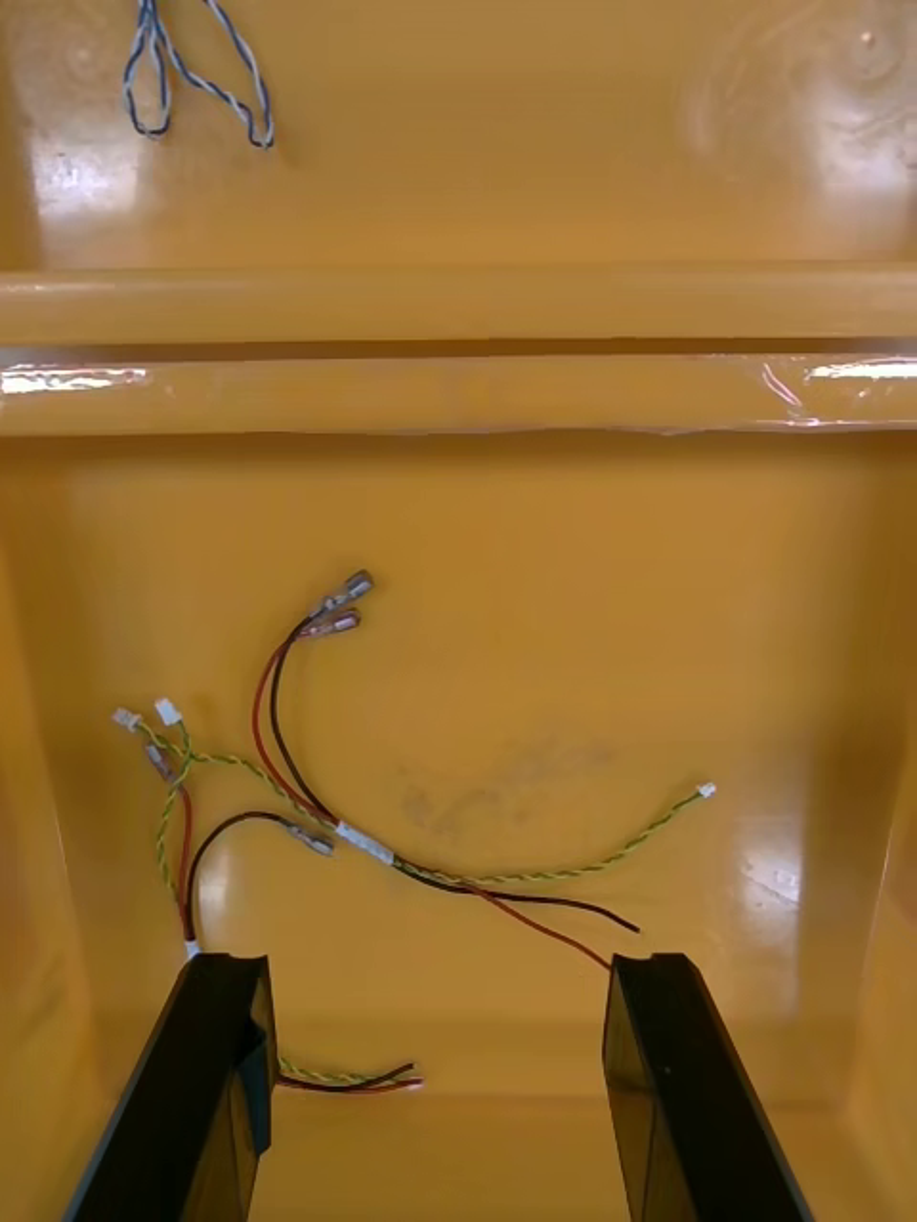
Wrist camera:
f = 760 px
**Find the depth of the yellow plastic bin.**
15.7 centimetres.

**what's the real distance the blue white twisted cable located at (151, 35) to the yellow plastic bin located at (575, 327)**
14.3 centimetres.

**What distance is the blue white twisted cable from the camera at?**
19.5 centimetres.

